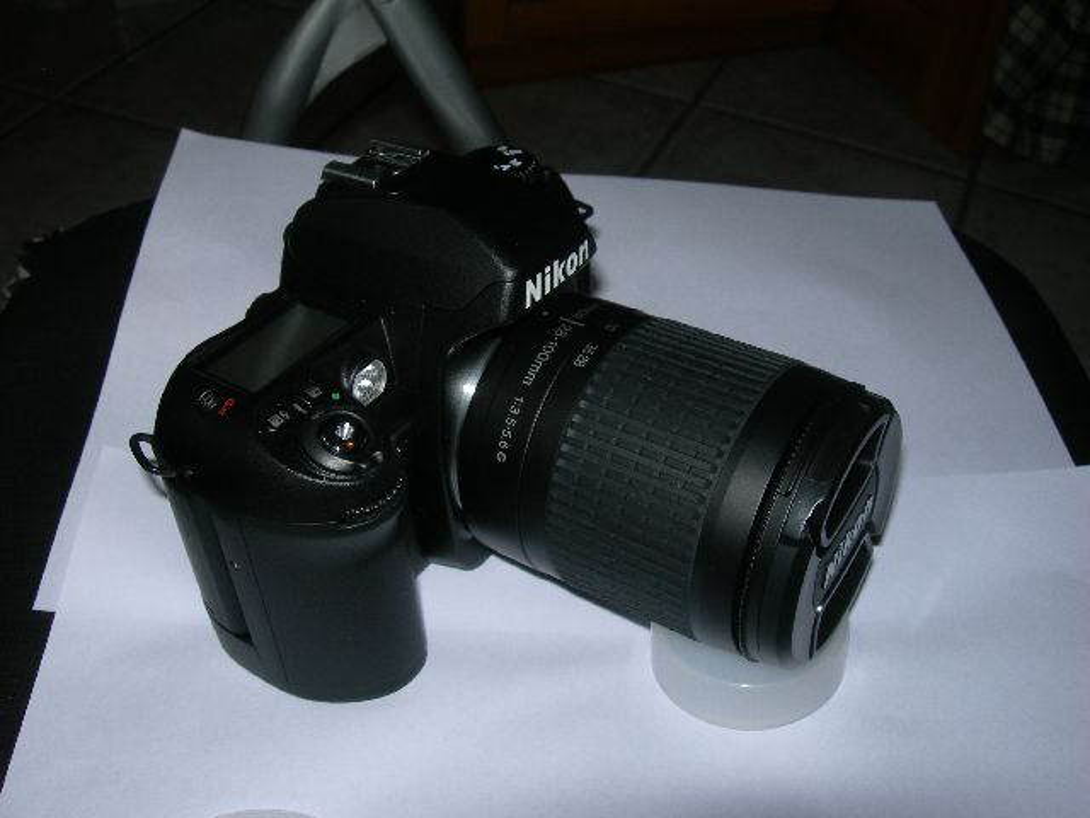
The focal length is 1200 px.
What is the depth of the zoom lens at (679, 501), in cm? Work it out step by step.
Opposite edges: (466, 406), (878, 543)
Physical size ≈ 10.2 cm
Size in the image = √((878 - 466)² + (543 - 406)²) = 434 px
Depth = focal length × physical size / size in the image = 1200 × 10.2 / 434 = 28.2 cm
